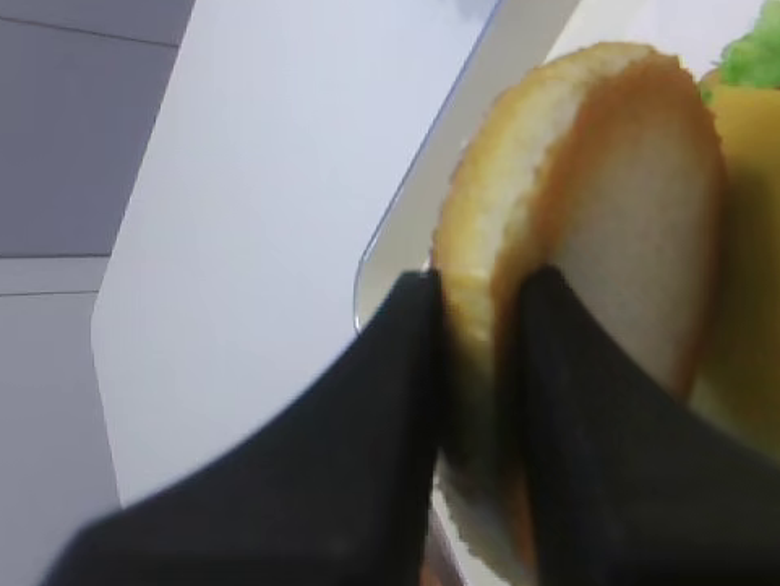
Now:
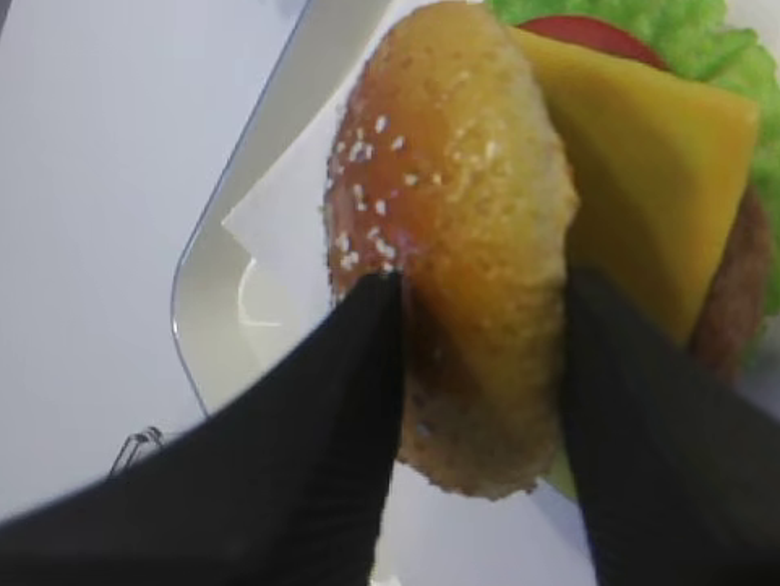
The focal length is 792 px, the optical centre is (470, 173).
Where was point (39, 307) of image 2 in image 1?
[217, 290]
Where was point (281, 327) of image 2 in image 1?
hidden
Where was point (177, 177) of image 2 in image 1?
[352, 174]
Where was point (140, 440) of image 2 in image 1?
hidden
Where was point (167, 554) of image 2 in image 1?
on the gripper
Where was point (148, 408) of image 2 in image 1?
hidden
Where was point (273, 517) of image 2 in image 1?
on the gripper
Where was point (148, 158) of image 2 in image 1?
[324, 154]
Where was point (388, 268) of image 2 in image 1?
moved
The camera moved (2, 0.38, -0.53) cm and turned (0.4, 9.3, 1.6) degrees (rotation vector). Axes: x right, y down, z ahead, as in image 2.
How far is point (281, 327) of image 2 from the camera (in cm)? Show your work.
In image 1: hidden, so can't triangulate
Estimated depth ≈ 31.7 cm
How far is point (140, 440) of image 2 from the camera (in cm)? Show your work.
In image 1: hidden, so can't triangulate
Estimated depth ≈ 29.3 cm
